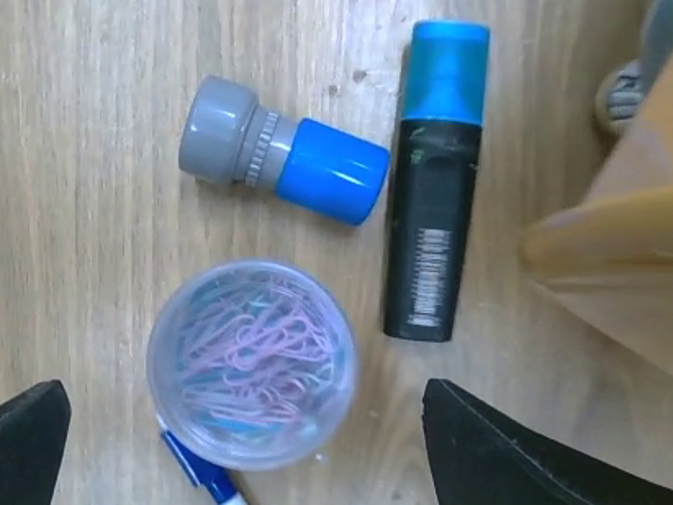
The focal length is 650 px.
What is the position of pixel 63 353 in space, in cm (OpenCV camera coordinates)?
(-9.9, 3.6, 22.2)

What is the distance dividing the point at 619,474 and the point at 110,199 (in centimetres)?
18.7

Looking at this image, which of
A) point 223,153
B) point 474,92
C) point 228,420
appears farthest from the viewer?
point 474,92

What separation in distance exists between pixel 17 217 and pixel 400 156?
0.137 meters

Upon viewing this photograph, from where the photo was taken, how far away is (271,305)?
0.177 m

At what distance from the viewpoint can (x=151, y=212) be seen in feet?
0.743

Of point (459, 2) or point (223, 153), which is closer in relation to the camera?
point (223, 153)

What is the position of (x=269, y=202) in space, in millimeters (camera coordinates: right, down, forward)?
(-24, -17, 230)

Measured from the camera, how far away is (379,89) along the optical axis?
0.234 metres

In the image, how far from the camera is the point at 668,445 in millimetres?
239

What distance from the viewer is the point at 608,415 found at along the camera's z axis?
0.779 feet

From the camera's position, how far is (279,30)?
232 mm

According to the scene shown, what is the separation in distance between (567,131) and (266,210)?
0.359 ft

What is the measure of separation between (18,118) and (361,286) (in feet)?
0.447

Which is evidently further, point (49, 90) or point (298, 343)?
point (49, 90)

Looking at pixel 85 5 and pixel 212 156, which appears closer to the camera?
pixel 212 156

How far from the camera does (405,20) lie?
0.236m

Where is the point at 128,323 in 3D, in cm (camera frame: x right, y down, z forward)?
(-7.5, 2.6, 22.4)

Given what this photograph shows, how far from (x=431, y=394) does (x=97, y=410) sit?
0.136 meters

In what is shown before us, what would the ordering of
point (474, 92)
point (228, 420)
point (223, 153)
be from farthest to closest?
point (474, 92) > point (223, 153) > point (228, 420)

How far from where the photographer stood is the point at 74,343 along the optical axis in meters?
0.223

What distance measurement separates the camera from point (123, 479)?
0.222 metres
